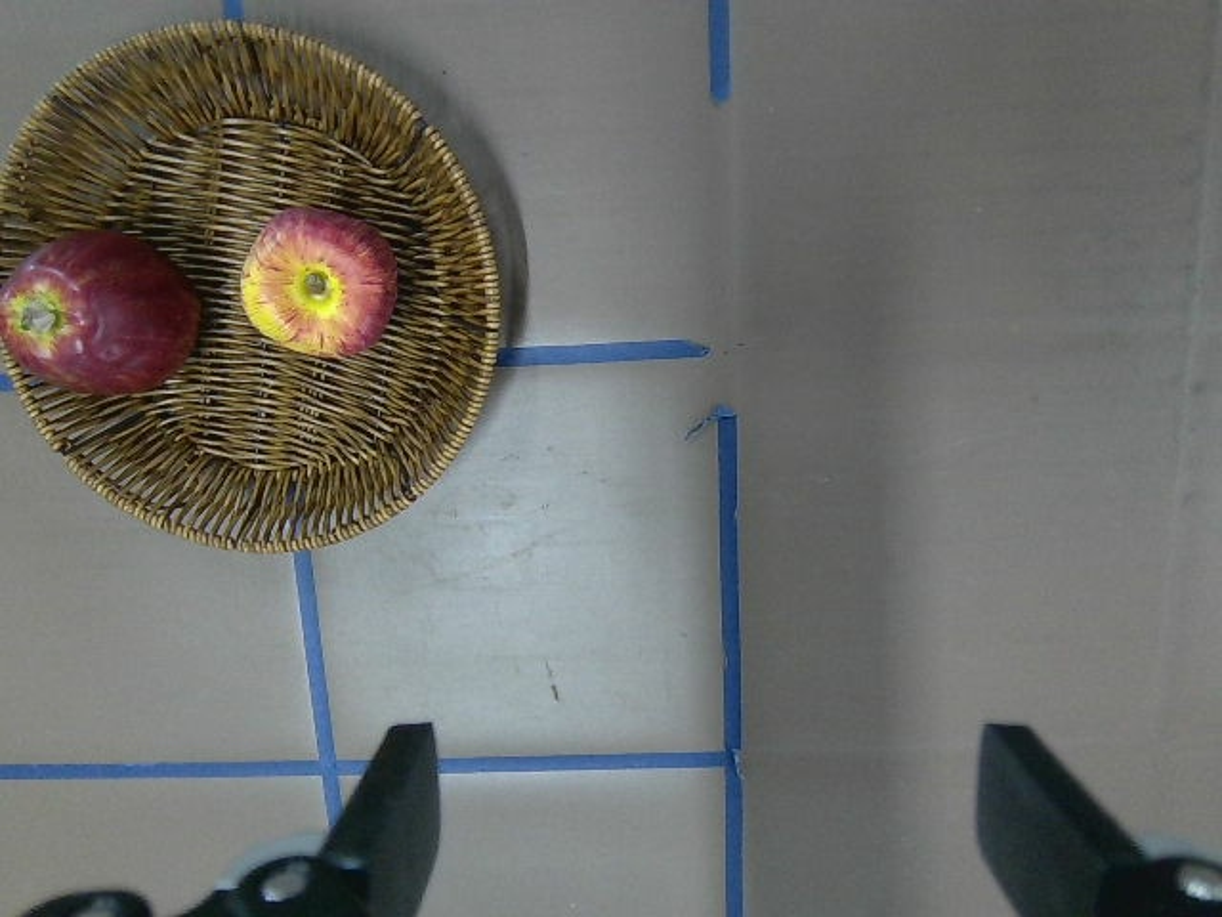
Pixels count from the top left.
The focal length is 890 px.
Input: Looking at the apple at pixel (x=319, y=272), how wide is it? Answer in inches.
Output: About 2.6 inches, judging by the image.
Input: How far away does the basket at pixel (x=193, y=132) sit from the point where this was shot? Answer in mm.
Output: It's about 445 millimetres away.
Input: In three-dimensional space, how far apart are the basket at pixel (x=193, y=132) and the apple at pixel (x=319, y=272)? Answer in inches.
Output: About 4.7 inches, straight-line.
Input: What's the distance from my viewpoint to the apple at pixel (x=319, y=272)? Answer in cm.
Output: Its depth is about 40.1 centimetres.
